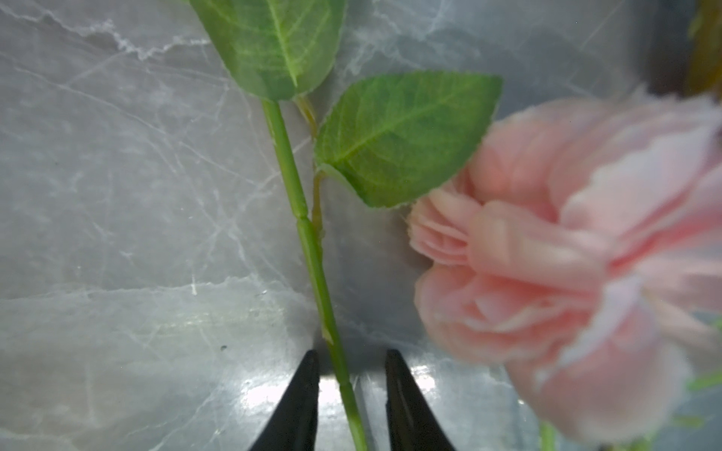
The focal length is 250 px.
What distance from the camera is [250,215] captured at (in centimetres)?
9.2

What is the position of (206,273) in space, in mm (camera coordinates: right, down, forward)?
(-54, 19, 94)

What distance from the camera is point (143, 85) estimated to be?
0.286 ft

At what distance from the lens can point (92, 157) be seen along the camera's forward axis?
90 millimetres

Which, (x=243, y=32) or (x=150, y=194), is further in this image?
(x=150, y=194)

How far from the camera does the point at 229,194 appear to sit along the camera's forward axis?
0.091m

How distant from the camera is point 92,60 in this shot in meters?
0.087

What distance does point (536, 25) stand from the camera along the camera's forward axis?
0.273ft

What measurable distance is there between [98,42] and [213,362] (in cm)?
11.4

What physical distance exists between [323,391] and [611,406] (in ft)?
0.277

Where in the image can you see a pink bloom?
(566, 273)

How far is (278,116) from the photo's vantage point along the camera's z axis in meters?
0.086

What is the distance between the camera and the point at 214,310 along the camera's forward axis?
0.314 feet

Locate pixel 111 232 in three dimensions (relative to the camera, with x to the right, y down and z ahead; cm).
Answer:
(-8.8, 0.5, 9.3)

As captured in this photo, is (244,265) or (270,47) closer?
(270,47)

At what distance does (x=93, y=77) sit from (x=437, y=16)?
0.119 meters
